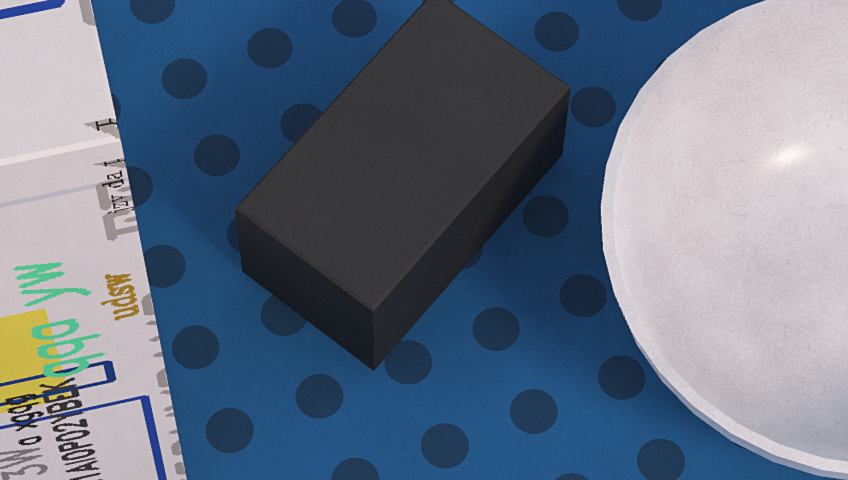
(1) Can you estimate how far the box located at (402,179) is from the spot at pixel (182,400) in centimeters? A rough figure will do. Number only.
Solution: 8
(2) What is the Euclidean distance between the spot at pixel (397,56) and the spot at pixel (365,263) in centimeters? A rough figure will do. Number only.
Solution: 6
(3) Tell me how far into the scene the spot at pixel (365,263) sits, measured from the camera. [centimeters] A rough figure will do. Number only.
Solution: 72
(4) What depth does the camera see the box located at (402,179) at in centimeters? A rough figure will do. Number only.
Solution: 73
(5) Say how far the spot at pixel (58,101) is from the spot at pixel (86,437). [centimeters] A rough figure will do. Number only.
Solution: 13
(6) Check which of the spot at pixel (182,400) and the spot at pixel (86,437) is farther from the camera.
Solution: spot at pixel (182,400)
